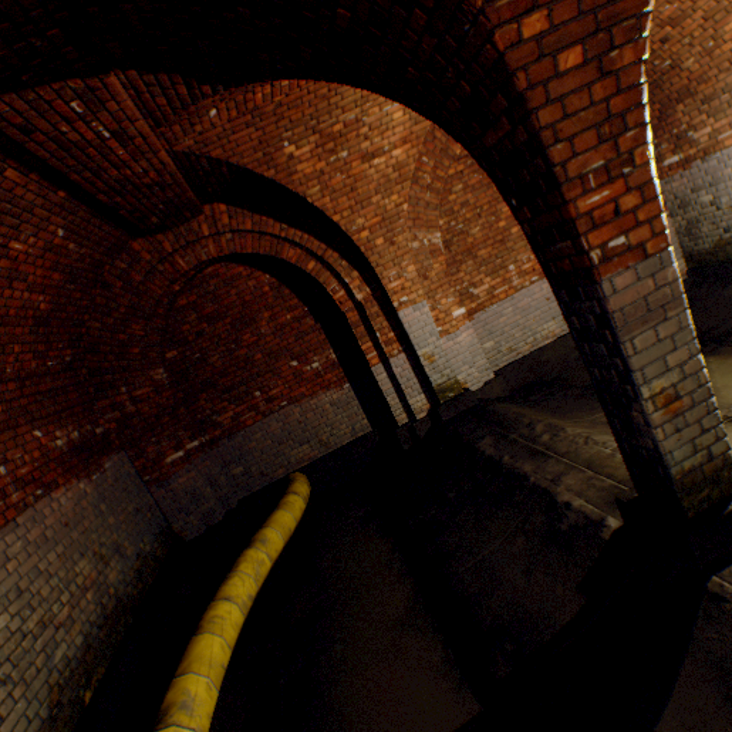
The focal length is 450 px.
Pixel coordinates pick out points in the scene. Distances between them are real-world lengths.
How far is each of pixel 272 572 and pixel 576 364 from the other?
20.1ft

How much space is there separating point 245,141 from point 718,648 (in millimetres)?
5624

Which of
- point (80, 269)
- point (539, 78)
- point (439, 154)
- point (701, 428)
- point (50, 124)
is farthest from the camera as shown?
point (439, 154)

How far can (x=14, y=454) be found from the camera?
4349 millimetres

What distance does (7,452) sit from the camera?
14.0 ft

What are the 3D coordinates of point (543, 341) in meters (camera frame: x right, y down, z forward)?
(3.14, -0.41, 8.10)

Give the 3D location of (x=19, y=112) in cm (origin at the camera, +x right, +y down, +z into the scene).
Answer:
(-220, -159, 295)

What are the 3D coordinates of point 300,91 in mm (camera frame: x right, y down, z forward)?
(-660, -2743, 4719)

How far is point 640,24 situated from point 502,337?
5.89 m

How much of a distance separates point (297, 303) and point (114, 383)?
9.85 ft

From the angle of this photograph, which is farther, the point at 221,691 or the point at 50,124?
the point at 221,691

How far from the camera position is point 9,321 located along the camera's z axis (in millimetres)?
4523

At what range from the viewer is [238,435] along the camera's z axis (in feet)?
24.9

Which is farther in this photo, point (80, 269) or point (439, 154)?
point (439, 154)

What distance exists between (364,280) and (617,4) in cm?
497

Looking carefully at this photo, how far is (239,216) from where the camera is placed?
21.8 feet

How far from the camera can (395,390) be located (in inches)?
292

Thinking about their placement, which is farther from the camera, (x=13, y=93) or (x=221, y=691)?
(x=221, y=691)

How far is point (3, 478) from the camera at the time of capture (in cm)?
408

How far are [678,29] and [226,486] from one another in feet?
29.5

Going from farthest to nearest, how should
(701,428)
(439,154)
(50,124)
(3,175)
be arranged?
(439,154)
(3,175)
(50,124)
(701,428)

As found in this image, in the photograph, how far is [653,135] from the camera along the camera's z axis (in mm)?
7455

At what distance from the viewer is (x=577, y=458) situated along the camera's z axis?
4.37m
